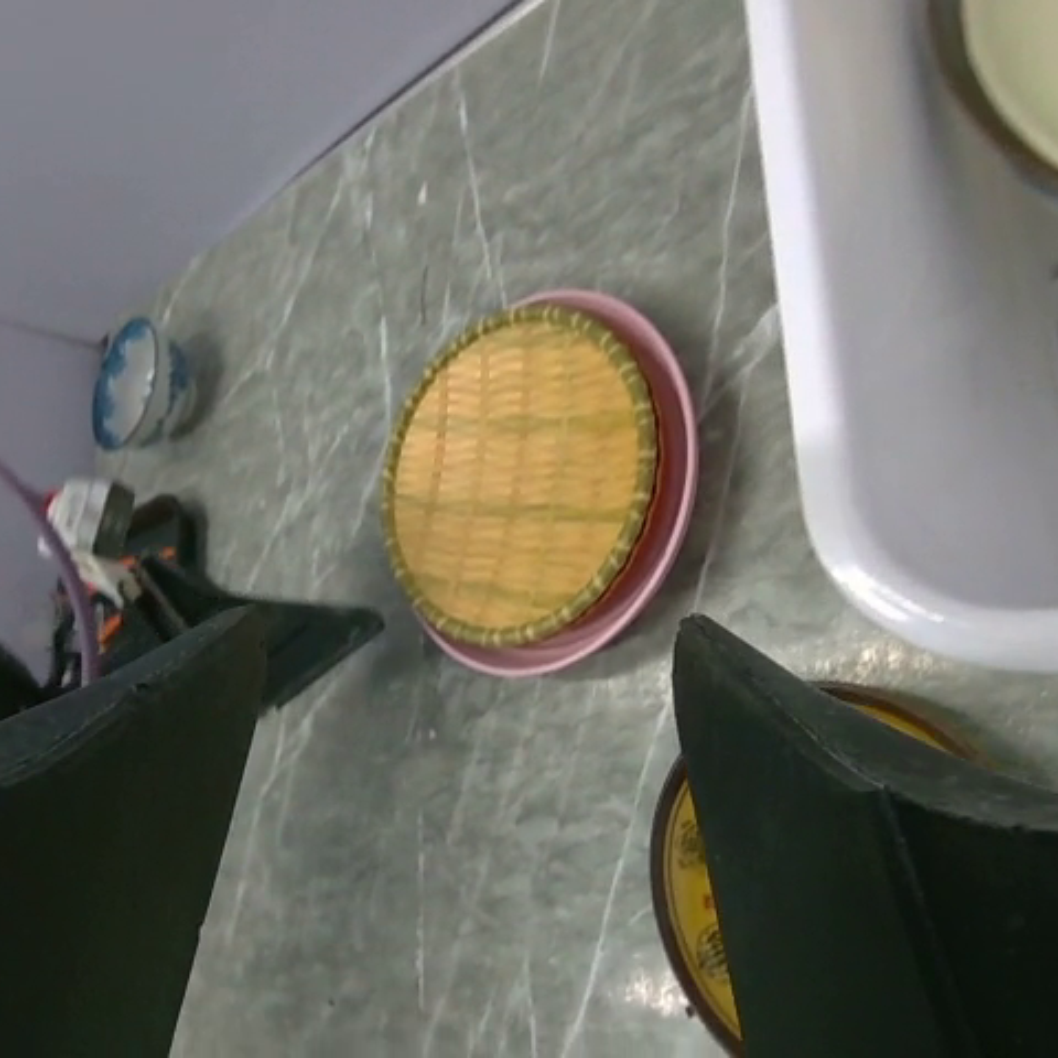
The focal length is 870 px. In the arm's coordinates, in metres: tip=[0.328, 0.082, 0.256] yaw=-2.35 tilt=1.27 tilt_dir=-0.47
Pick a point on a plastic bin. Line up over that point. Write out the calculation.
Plastic bin: at (984, 353)
Going straight down, the gripper lands at: (940, 704)
Offset right in the picture ≈ 0.049 m
Offset up in the picture ≈ 0.097 m
Picture right, in the arm's axes = (cos(yaw), sin(yaw)) = (cos(-2.35), sin(-2.35)) = (-0.703, -0.711)
Picture up, in the arm's axes = (-sin(yaw), cos(yaw)) = (0.711, -0.703)
Move = offset right * picture right + offset up * picture up = 0.049 * (-0.703, -0.711) + 0.097 * (0.711, -0.703) = (0.035, -0.103) m
Goal = tip + move = (0.328, 0.082) + (0.035, -0.103) = (0.363, -0.021) m
Length of the move = sqrt(0.035^2 + (-0.103)^2) = 0.109 m
Lined up already (within 0.02 m)? 0.109 >= 0.02, so no
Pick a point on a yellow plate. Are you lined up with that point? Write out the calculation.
Yellow plate: at (684, 902)
Going straight down, the gripper lands at: (940, 704)
Offset right in the picture ≈ -0.104 m
Offset up in the picture ≈ -0.077 m
Picture right, in the arm's axes = (cos(yaw), sin(yaw)) = (cos(-2.35), sin(-2.35)) = (-0.703, -0.711)
Picture up, in the arm's axes = (-sin(yaw), cos(yaw)) = (0.711, -0.703)
Move = offset right * picture right + offset up * picture up = -0.104 * (-0.703, -0.711) + (-0.077) * (0.711, -0.703) = (0.018, 0.128) m
Goal = tip + move = (0.328, 0.082) + (0.018, 0.128) = (0.346, 0.210) m
Length of the move = sqrt(0.018^2 + 0.128^2) = 0.129 m
Lined up (within 0.02 m)? 0.129 >= 0.02, so no
